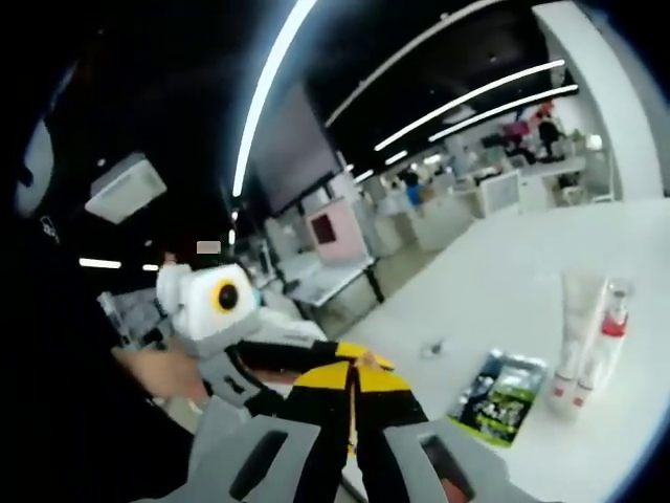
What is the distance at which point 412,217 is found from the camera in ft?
9.37

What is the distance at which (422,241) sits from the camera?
2.92 meters

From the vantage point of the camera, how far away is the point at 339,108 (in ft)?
9.60

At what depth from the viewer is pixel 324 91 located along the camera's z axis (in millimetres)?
2445

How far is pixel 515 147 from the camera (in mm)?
2647

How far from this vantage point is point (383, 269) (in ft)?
10.58

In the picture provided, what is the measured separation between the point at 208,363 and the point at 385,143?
4953mm

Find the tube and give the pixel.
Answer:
(574, 333)

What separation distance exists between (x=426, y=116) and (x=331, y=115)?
1870 millimetres

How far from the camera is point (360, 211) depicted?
415.3cm

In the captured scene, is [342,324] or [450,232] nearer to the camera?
[342,324]

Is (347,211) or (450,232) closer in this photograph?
(347,211)

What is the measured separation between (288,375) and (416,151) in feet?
15.81

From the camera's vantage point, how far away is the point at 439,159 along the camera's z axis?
152.27 inches

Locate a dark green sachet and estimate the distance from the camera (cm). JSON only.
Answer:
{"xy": [500, 397], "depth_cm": 21.9}

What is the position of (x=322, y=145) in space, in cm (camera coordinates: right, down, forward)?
(-7.1, -32.7, 55.7)

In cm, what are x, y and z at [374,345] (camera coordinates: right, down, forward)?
(6.4, 20.7, 52.4)

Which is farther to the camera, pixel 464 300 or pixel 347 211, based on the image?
pixel 347 211

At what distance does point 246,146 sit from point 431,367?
2.96 metres
